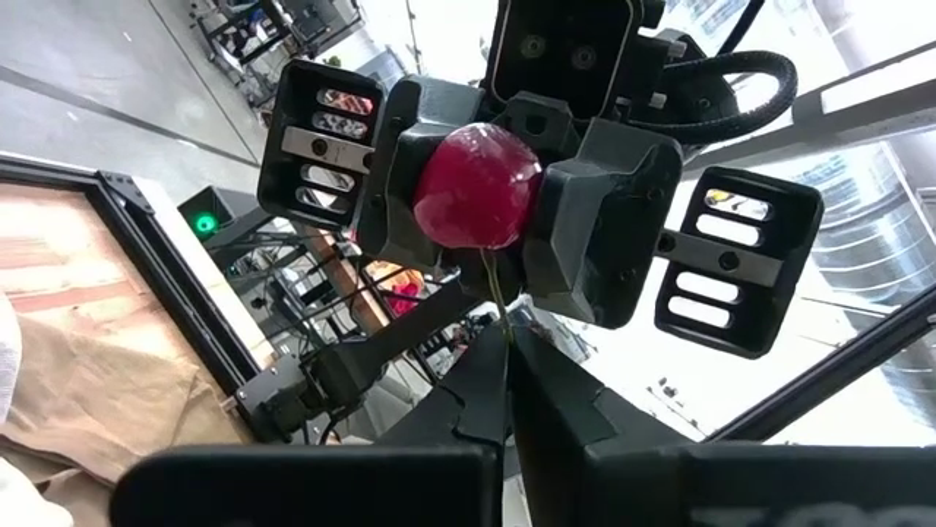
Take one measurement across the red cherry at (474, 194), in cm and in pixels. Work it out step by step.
Actual span ≈ 2.4 cm
Endpoints: (456, 247), (499, 127)
Span in pixels = sqrt((499 - 456)^2 + (247 - 127)^2) = 127 px
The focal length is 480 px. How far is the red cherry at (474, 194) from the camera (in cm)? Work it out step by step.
Depth = focal length * actual span / span in pixels = 480 * 2.4 / 127 = 9.1 cm
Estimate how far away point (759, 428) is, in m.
0.603
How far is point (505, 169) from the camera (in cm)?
8.7
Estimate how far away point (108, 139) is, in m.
2.614
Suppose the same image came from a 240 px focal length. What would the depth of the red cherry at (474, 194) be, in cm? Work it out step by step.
Depth = focal length * actual span / span in pixels = 240 * 2.4 / 127 = 4.5 cm
